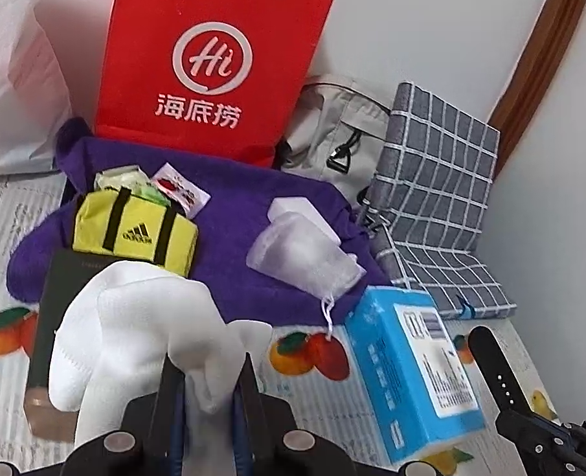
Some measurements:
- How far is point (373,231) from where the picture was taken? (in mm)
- About 524 mm from the camera.
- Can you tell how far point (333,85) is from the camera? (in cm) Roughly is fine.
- Its depth is about 49 cm.
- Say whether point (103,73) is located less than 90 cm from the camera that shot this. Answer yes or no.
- Yes
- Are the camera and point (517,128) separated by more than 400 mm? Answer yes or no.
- Yes
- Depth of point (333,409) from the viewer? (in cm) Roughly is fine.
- Somewhere near 32 cm.
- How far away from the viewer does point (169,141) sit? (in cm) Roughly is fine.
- It's about 44 cm away.
